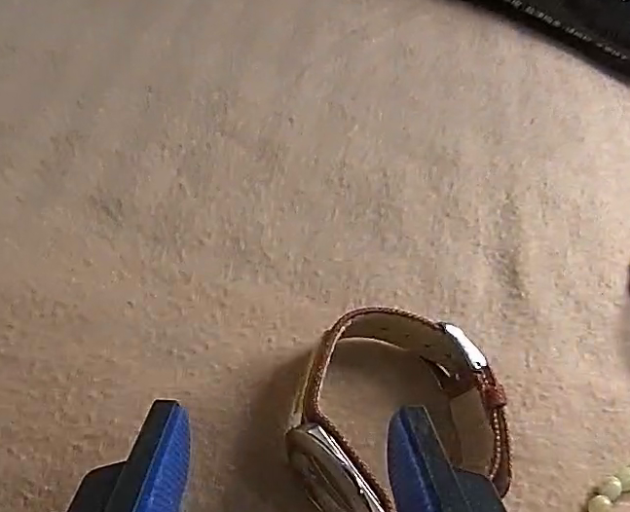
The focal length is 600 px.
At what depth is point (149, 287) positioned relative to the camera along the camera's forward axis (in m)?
0.163

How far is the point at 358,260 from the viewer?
7.27 inches

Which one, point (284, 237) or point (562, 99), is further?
point (562, 99)

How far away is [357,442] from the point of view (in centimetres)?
15.6

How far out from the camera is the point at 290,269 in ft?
0.581

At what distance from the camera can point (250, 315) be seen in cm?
16.7

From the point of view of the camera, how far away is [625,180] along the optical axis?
24.1cm

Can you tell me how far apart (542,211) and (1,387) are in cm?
19.2

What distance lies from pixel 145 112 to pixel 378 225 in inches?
3.38

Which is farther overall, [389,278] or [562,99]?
[562,99]

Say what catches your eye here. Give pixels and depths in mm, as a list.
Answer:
- brown-strapped watch [335,478]: 135 mm

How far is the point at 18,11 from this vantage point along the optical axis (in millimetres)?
203

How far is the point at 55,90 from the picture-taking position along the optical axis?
18.8 cm

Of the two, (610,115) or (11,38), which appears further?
(610,115)

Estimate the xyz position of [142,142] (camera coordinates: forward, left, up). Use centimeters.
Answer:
(18.6, 5.5, 3.7)

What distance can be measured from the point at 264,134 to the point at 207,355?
8.1 centimetres

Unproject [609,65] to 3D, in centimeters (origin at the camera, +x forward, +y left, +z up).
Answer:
(28.6, -16.0, 10.3)

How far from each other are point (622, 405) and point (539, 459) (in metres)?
0.043
